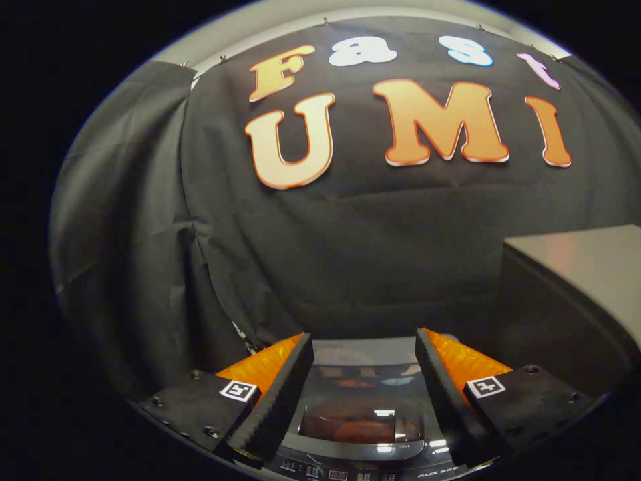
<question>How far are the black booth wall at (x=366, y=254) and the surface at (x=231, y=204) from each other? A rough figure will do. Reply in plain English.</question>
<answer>Just about 53cm.</answer>
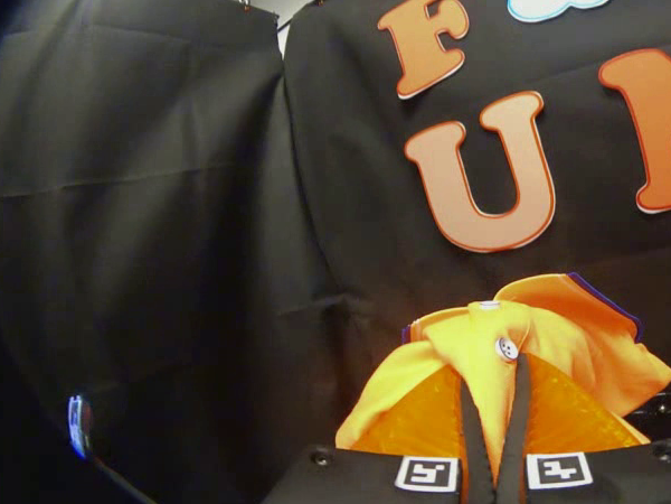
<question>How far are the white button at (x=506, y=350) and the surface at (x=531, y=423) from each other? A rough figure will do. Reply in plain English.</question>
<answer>Just about 4cm.</answer>
